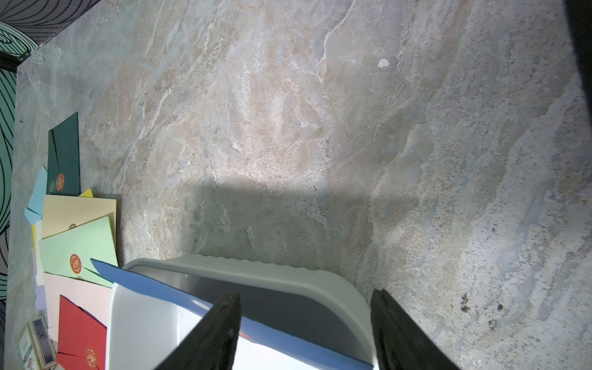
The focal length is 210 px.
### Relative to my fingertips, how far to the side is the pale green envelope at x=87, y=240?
32.6 centimeters left.

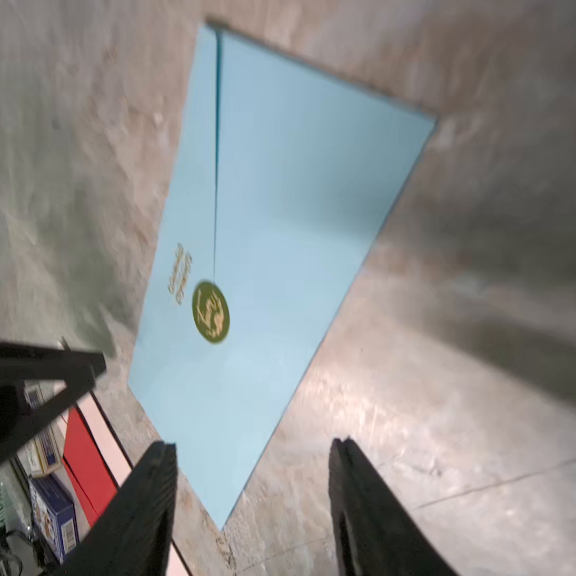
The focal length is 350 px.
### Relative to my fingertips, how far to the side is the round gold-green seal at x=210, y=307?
2.0 centimeters left.

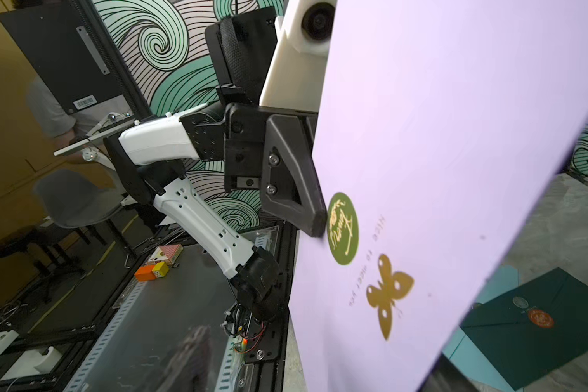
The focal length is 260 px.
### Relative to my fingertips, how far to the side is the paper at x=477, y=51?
3.2 centimeters right.

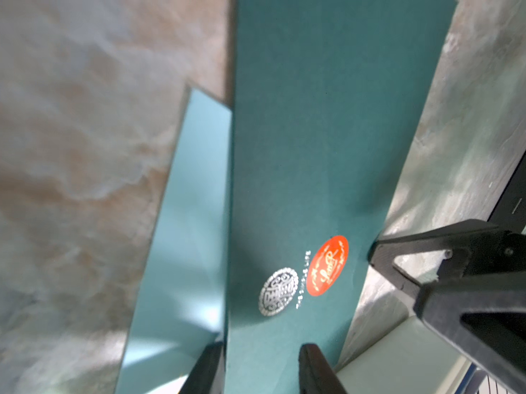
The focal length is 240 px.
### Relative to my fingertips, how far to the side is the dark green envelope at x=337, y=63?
2.5 centimeters right.

